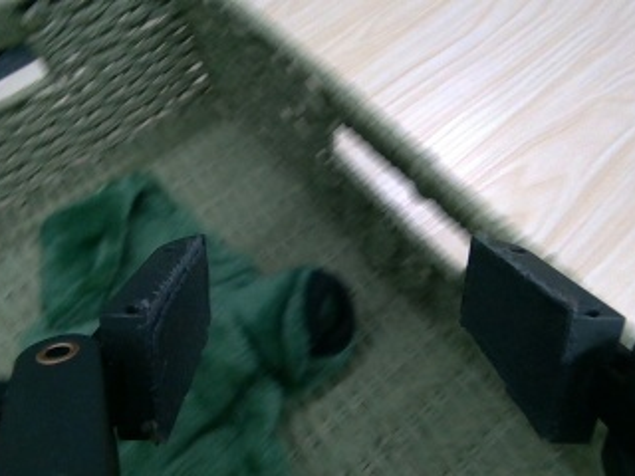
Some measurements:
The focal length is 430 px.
the depth at the point at 173,451, in centimeters? Roughly is fine.
About 19 centimeters

At what distance from the camera does the point at 467,52 appear, in centimeters? Roughly is fine.
About 34 centimeters

I want to know how far the green cloth at pixel 266,336 is from the camera. [centimeters] Roughly is fine.
About 19 centimeters

How much is the distance from the point at 66,262 to the point at 348,431, in centimeters? Roughly is fine.
About 18 centimeters

